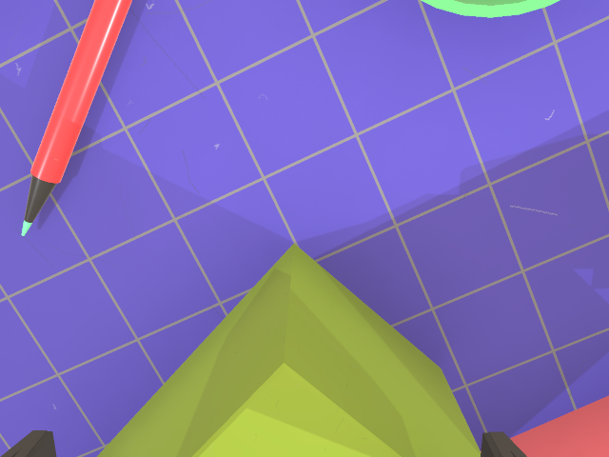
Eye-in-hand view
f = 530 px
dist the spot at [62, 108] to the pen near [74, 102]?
Approximately 0.4 cm
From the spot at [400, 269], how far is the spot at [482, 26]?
Approximately 8.3 cm
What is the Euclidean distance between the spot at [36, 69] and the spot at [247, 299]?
Approximately 10.1 cm
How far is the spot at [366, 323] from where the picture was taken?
Approximately 17.1 cm
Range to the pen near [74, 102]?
Approximately 16.4 cm
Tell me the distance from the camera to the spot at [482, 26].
Approximately 16.6 cm
